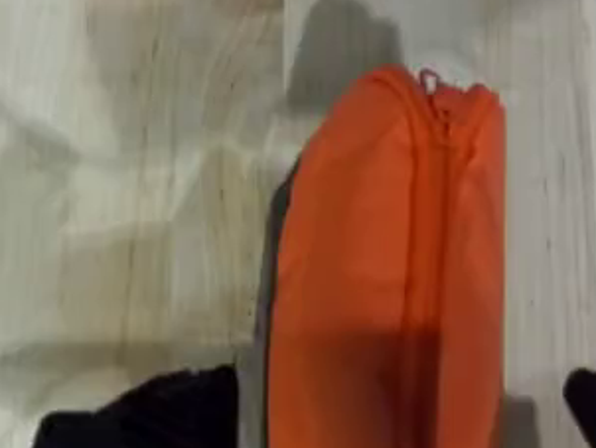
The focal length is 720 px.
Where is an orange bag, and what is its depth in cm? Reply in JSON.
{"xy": [385, 324], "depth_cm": 20.8}
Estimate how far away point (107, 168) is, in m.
0.30
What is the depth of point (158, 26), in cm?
31.8
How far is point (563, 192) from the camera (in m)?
0.31
